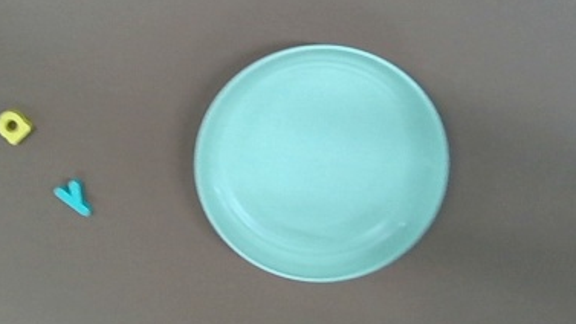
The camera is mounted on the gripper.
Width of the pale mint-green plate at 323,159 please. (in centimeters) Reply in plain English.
20.0 cm
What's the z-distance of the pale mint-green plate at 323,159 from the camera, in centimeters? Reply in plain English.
I'd say 48.8 cm.
